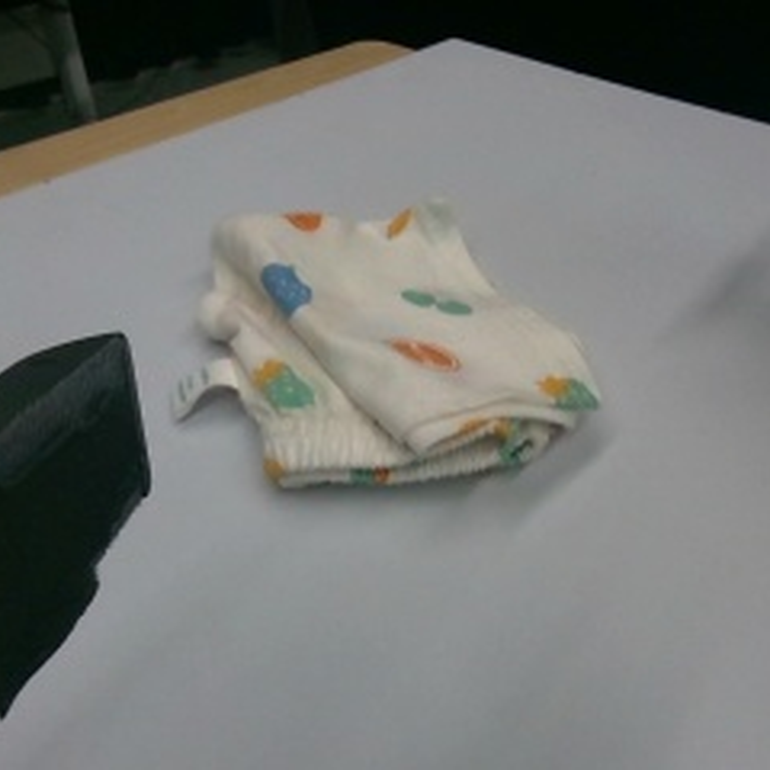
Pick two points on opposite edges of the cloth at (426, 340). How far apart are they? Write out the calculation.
Physical size: about 13.0 cm
Endpoints: (227, 357), (560, 329)
Size in the image = sqrt((560 - 227)^2 + (357 - 329)^2) = 334 px
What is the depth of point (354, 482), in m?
0.243
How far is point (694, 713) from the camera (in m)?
0.189
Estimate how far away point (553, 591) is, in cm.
21.6
